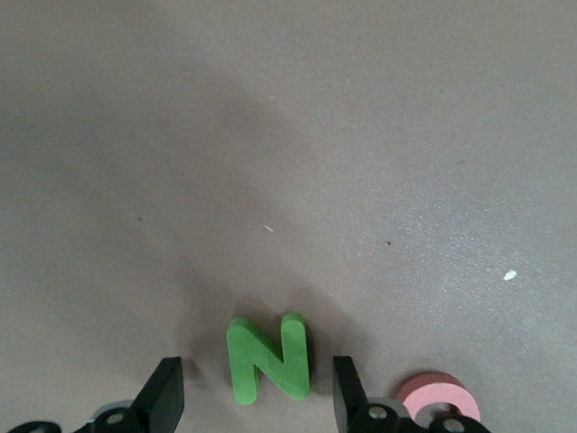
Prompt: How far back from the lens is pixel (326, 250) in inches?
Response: about 6.0 in

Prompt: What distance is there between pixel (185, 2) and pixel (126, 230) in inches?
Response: about 3.4 in

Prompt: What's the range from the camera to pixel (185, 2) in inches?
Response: about 5.8 in

